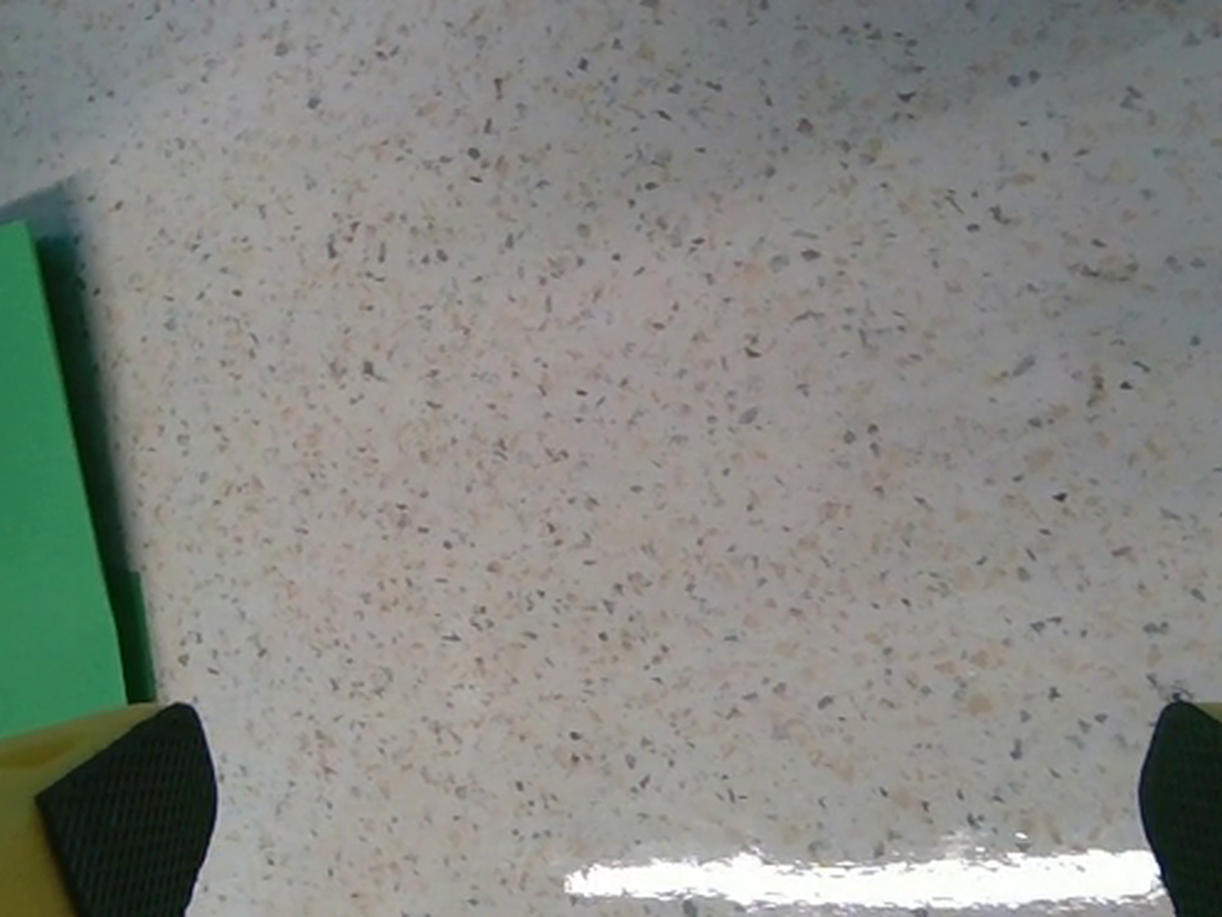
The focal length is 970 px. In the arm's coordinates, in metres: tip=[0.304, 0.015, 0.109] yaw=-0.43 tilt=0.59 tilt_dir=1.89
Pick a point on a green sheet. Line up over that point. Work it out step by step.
Green sheet: pixel (8, 580)
Going straight down, the gripper lands at: (892, 552)
Offset right in the image ≈ -0.269 m
Offset up in the image ≈ -0.028 m
Image right, in the arm's axes = (cos(yaw), sin(yaw)) = (cos(-0.43), sin(-0.43)) = (0.909, -0.417)
Image up, in the arm's axes = (-sin(yaw), cos(yaw)) = (0.417, 0.909)
Move = offset right · image right + offset up · image up = -0.269 · (0.909, -0.417) + (-0.028) · (0.417, 0.909) = (-0.256, 0.087) m
Target = tip + move = (0.304, 0.015) + (-0.256, 0.087) = (0.048, 0.102) m
Length of the move = √((-0.256)² + 0.087²) = 0.270 m
Lined up already (within 0.02 m)? 0.270 ≥ 0.02, so no
